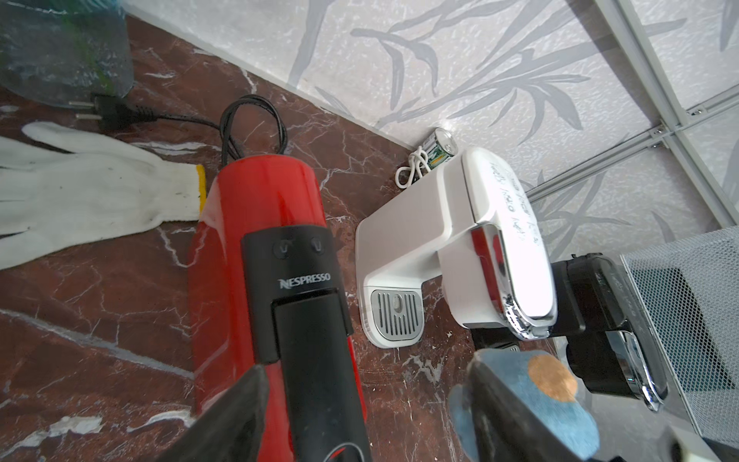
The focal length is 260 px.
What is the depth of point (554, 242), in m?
0.819
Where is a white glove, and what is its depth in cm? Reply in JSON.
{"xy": [88, 200], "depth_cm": 26.4}
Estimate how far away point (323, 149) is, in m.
0.479
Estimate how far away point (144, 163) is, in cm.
30.3
